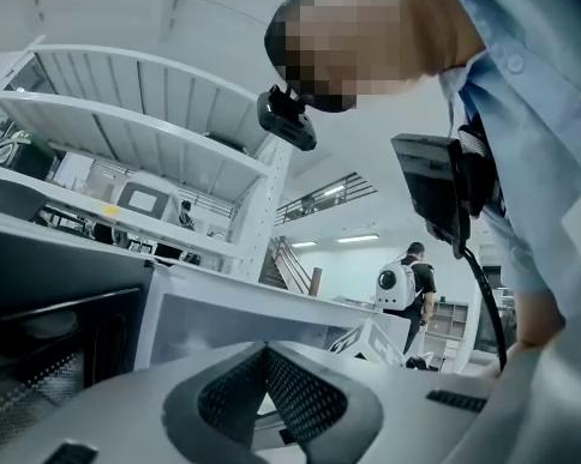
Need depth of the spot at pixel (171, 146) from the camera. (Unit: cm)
Estimated at 76.9 centimetres.
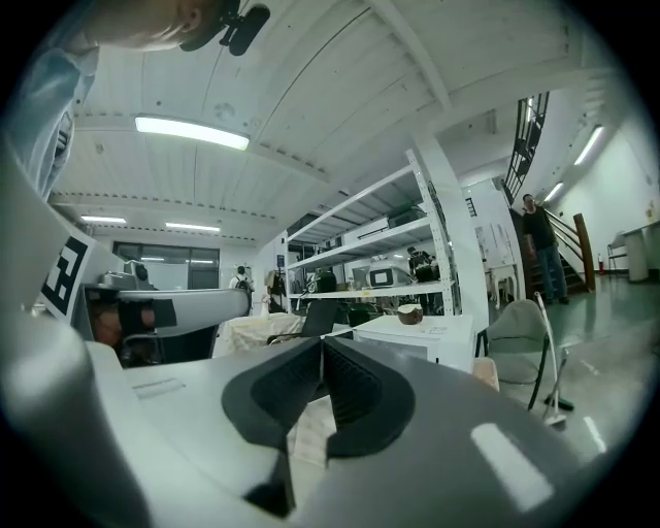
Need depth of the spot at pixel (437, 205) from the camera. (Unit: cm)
Estimated at 126.5 centimetres.
